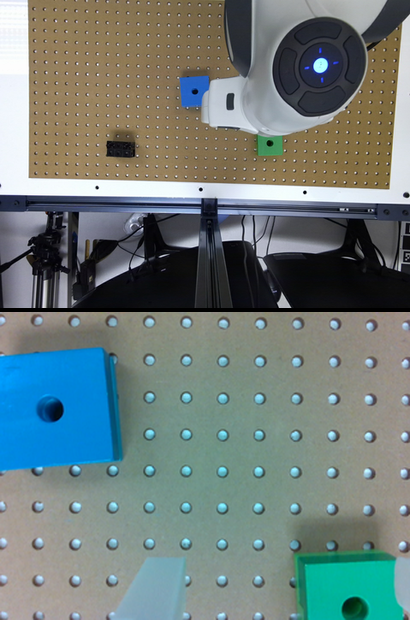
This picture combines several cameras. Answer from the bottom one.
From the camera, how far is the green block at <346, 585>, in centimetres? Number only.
24.4
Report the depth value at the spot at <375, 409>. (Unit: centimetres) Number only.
27.2
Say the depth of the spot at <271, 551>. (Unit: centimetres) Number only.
27.4
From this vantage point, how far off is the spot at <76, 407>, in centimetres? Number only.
24.3
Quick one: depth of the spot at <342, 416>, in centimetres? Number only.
27.2
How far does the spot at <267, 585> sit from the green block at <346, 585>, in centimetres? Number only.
5.5
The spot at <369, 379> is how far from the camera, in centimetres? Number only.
27.2
